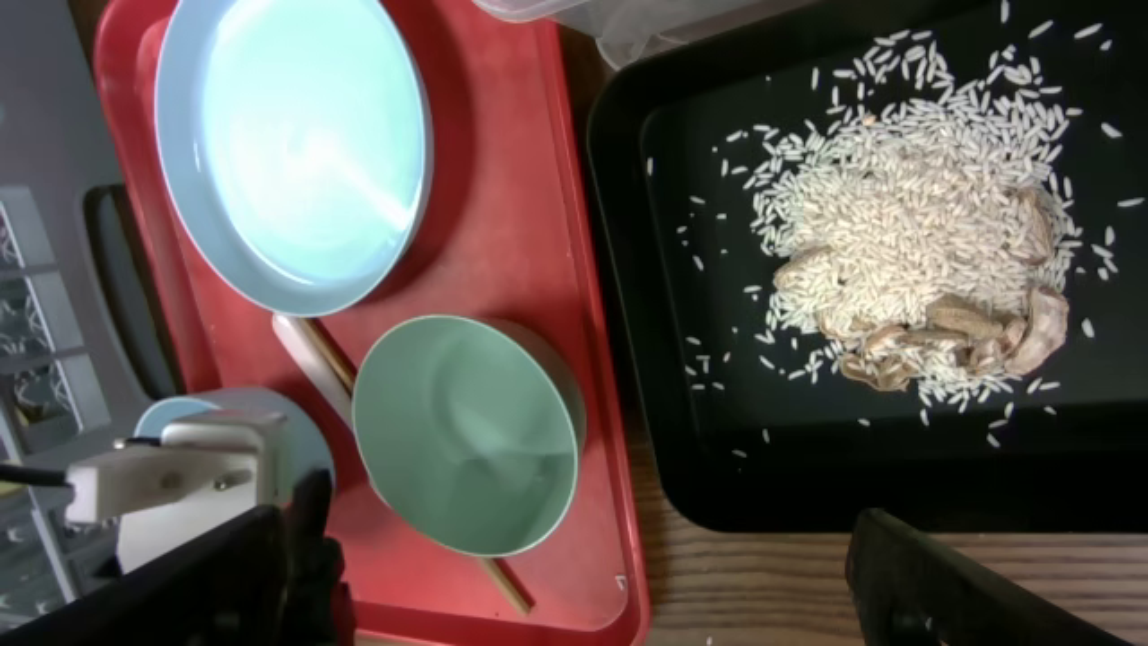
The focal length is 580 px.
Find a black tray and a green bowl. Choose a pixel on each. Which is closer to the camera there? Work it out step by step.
Black tray: pixel (1053, 483), depth ≈ 21.4 cm
Green bowl: pixel (469, 406), depth ≈ 31.5 cm
Compare the depths: 21.4 < 31.5
Closer to the camera: black tray
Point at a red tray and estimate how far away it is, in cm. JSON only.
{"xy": [499, 257], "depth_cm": 29.1}
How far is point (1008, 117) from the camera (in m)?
0.201
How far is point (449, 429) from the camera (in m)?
0.321
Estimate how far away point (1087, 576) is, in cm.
22.7
